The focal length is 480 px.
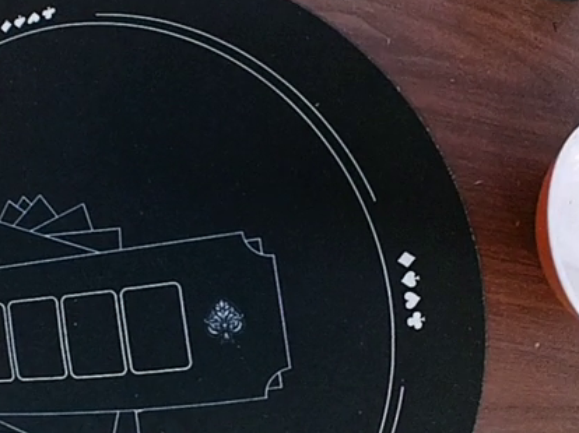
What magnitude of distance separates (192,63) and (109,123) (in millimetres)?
57

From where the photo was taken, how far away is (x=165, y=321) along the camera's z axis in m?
0.234

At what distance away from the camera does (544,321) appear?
24.0 cm

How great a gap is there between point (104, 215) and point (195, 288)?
0.208 ft

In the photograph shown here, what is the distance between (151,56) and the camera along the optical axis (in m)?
0.255

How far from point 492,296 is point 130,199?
20.3 centimetres

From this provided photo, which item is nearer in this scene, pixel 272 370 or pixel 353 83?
pixel 272 370

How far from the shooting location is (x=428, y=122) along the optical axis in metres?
0.255

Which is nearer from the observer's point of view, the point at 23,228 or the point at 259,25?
the point at 23,228

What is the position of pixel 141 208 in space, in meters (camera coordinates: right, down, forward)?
(-0.078, -0.004, 0.242)

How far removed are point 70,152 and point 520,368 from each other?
280 millimetres

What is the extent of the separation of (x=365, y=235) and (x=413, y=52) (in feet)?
0.369

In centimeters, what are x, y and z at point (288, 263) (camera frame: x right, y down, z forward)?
(0.0, 2.4, 24.0)

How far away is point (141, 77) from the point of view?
0.831ft

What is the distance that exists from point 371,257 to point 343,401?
0.248ft

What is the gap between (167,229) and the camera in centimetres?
24.1

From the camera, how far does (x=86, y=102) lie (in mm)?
250

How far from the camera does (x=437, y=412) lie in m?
0.230

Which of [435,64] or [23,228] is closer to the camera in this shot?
[23,228]

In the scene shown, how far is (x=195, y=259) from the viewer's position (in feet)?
0.784

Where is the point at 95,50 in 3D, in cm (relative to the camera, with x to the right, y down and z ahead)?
(-11.4, -10.0, 25.5)
